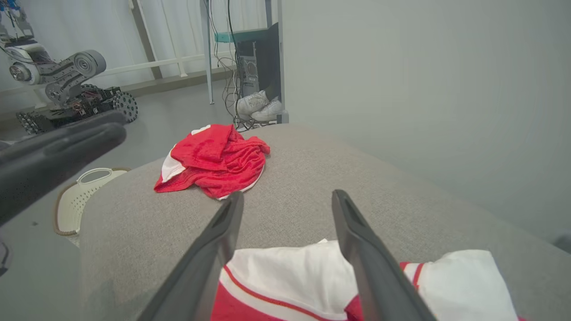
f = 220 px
Input: From the camera, how far is the garment located at (215, 161)? (Unit: inches)
Output: 13.9 inches
Input: Give me the width of the garment located at (215, 161), please. (Unit: inches)
Output: 6.6 inches
